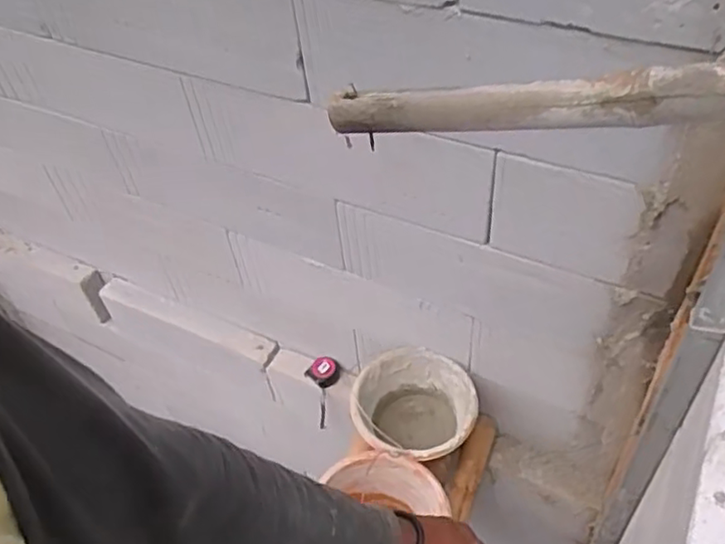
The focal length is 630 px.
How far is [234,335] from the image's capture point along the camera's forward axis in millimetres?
1838

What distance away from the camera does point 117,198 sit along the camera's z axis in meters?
1.75

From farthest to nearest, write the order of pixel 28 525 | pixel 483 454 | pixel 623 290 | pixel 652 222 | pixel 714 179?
1. pixel 483 454
2. pixel 623 290
3. pixel 652 222
4. pixel 714 179
5. pixel 28 525

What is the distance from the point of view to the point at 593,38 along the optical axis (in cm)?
76.1

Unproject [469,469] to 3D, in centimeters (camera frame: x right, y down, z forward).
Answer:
(24.0, 44.5, 142.5)

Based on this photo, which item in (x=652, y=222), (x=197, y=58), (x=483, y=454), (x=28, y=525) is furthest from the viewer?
(x=483, y=454)

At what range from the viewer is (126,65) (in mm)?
1289

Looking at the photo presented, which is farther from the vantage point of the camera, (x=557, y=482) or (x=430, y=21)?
(x=557, y=482)

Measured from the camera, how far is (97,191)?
179.2 cm

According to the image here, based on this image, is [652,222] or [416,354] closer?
[652,222]

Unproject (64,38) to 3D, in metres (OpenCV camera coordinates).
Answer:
(-0.625, -0.489, 1.326)

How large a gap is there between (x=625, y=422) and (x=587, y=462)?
0.21 metres

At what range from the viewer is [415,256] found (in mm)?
1226

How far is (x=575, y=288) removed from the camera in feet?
3.54

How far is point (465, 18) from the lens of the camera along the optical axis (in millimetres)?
831

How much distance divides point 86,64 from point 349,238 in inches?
26.87

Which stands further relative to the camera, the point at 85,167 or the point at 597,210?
the point at 85,167

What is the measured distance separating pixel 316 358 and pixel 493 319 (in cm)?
60.6

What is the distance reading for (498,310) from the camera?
1.23m

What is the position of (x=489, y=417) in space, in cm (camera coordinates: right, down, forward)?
(30.1, 34.4, 149.4)

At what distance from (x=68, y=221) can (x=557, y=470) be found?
5.292 feet

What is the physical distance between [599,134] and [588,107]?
1.116ft

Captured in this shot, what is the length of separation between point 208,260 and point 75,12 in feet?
2.22
